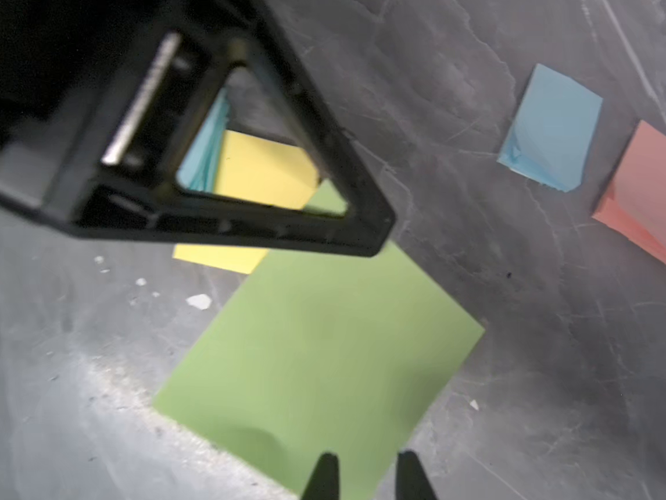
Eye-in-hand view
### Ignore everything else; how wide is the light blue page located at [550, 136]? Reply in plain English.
In reality, the light blue page located at [550, 136] is 2.0 inches wide.

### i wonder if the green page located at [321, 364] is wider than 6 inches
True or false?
false

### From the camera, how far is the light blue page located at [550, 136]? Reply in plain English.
The light blue page located at [550, 136] appears at a camera distance of 9.9 inches.

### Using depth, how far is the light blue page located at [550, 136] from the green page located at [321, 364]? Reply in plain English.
The distance from the light blue page located at [550, 136] to the green page located at [321, 364] is 8.4 inches.

